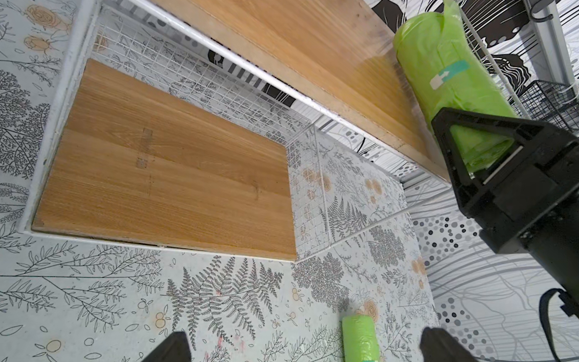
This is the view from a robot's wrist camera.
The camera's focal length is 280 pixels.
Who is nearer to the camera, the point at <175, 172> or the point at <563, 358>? the point at <175, 172>
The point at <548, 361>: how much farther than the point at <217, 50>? 42.4 centimetres
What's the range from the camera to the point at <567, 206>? 14.4 centimetres
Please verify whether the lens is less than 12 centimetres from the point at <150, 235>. no
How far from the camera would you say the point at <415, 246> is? 72.2 centimetres
